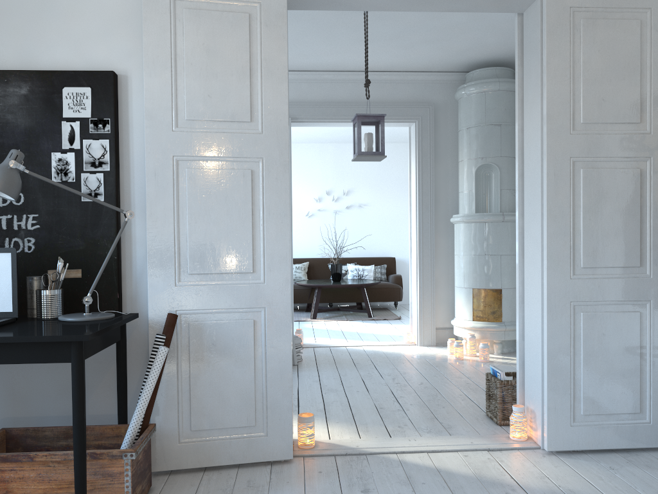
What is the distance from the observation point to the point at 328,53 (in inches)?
205

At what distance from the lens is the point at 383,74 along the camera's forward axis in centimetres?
579

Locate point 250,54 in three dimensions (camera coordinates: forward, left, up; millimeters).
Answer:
(2713, 372, 966)

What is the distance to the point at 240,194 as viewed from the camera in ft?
8.89

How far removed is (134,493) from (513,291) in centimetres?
406

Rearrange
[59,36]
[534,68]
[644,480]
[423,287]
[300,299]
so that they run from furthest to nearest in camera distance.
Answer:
[300,299], [423,287], [534,68], [59,36], [644,480]

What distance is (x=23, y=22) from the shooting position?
2.74m

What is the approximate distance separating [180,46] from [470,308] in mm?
3794

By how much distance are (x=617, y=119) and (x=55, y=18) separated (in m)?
2.79

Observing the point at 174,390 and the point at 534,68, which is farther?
the point at 534,68

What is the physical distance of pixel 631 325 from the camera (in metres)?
2.87

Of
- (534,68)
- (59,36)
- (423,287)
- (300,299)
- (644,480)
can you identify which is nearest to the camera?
(644,480)

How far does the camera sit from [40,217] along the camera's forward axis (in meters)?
2.71

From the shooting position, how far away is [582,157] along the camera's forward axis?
9.30 feet

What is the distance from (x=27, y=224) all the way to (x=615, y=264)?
2872 mm

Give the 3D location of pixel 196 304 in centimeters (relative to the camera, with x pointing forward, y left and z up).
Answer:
(268, 62, -22)

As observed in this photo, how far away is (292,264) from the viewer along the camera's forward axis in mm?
5776

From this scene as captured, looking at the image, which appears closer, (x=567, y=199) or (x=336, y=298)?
(x=567, y=199)

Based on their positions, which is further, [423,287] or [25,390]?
[423,287]

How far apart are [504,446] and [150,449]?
176 centimetres

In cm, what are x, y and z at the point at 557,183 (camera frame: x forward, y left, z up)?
(283, -113, 37)

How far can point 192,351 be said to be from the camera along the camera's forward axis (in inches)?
105

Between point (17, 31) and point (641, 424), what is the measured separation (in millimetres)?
3639
